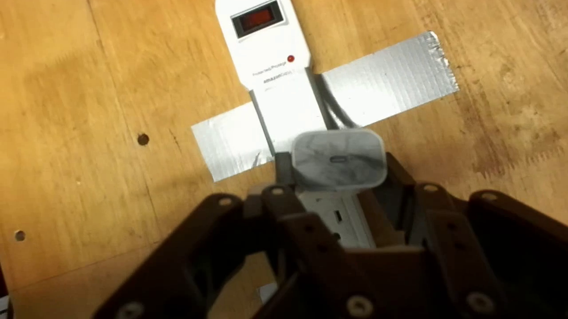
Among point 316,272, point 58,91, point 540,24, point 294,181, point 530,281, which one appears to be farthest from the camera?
point 58,91

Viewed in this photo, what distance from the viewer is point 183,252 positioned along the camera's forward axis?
0.294ft

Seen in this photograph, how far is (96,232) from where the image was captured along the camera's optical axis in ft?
0.873

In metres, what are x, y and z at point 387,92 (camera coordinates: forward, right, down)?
(0.238, 0.074, -0.050)

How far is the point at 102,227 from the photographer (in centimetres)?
26.6

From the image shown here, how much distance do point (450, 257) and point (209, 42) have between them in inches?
9.31

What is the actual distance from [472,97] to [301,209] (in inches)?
7.32

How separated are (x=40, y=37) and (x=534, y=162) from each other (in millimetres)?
399

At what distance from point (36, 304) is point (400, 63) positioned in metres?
0.349

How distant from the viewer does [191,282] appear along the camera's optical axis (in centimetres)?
8.2

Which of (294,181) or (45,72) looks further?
(45,72)

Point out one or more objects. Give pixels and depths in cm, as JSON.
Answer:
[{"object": "charger", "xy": [338, 161], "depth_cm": 15.0}, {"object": "strip", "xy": [270, 49], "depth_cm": 22.0}]

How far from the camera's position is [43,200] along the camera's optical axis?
0.898 ft

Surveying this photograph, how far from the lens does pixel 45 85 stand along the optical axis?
27.8 cm

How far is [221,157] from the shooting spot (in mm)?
254

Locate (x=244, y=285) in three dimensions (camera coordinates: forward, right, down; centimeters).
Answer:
(24.8, -3.1, 9.6)

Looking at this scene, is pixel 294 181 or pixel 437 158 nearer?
pixel 294 181

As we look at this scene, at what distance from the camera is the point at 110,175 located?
26.6cm
